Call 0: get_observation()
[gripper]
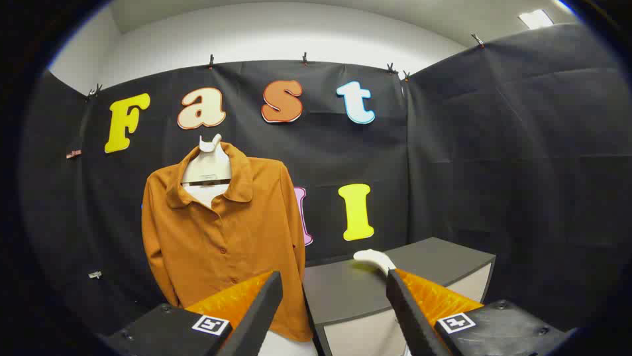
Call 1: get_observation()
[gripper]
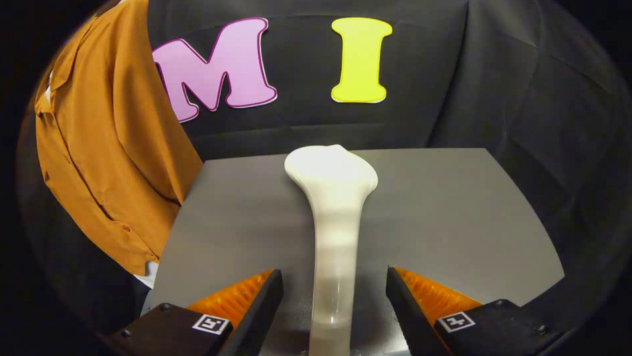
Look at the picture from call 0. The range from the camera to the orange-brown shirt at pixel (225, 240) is 47.0 cm.
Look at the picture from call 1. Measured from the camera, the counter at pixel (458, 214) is 22.5 cm away.
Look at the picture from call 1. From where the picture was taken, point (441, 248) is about 19.5 cm away.
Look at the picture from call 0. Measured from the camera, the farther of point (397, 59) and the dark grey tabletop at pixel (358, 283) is point (397, 59).
